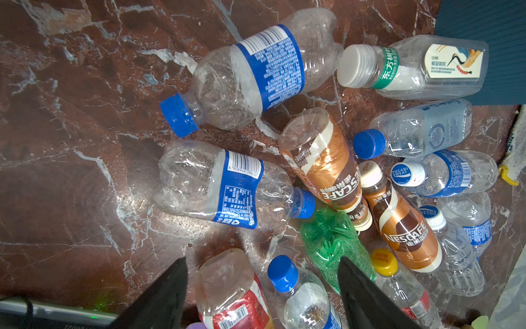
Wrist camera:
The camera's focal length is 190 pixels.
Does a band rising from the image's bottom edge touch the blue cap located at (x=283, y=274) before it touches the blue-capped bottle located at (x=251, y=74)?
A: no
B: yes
B
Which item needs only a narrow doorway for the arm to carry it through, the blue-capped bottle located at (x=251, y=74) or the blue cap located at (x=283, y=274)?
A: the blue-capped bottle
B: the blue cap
B
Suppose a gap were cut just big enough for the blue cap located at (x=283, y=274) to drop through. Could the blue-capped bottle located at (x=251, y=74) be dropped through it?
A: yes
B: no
B
